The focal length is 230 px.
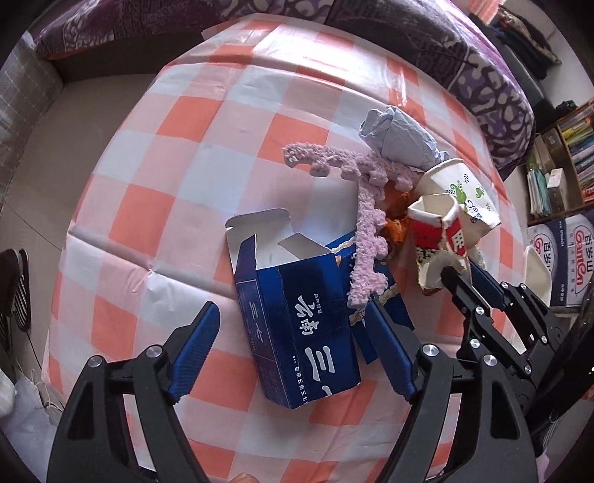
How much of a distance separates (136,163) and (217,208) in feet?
0.33

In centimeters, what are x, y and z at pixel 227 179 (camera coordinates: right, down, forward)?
(-5.6, -5.7, 18.5)

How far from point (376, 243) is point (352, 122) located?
0.14m

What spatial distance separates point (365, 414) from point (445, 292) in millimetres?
152

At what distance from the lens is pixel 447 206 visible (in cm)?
13.9

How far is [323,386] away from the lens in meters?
0.14

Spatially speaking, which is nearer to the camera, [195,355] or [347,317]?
[195,355]

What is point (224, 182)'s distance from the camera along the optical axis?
184mm

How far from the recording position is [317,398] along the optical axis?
138 mm

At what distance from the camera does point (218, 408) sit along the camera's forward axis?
155 millimetres

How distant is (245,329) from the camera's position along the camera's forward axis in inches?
6.58

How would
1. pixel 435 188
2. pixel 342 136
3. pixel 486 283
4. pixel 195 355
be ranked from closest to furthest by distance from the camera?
1. pixel 195 355
2. pixel 486 283
3. pixel 435 188
4. pixel 342 136

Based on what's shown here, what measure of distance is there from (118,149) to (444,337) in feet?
1.32

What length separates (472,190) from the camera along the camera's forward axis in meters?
0.16

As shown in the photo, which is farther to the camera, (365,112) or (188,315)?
(365,112)

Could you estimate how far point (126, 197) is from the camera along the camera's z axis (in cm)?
16.8

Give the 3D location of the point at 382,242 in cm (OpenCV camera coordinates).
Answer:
(6.9, -0.3, 16.8)
